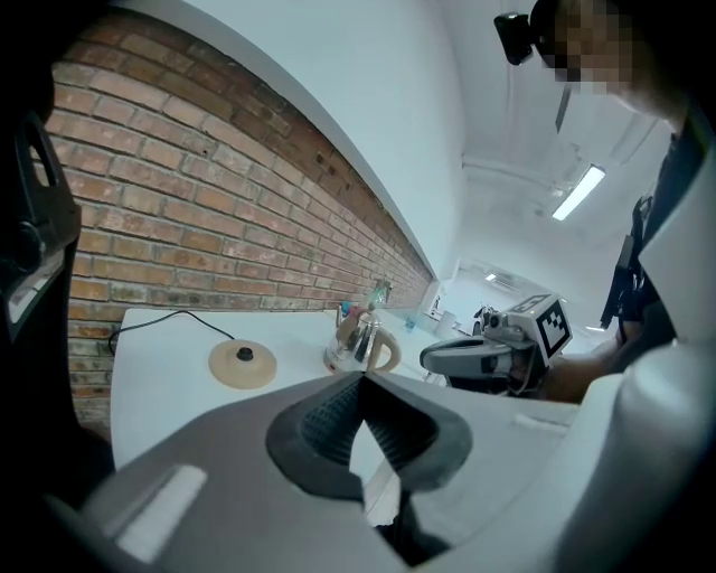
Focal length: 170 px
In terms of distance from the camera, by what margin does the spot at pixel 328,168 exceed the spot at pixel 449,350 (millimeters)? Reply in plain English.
The front-to-back separation from the spot at pixel 449,350 back to the spot at pixel 328,168 is 417 millimeters.

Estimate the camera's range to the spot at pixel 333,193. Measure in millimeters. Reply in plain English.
The distance between the camera and the spot at pixel 333,193 comes out to 676 millimeters.

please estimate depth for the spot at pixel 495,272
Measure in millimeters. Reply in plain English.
The picture puts the spot at pixel 495,272 at a depth of 4920 millimeters.

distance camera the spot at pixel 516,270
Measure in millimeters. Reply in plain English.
The spot at pixel 516,270 sits 2668 millimeters from the camera.

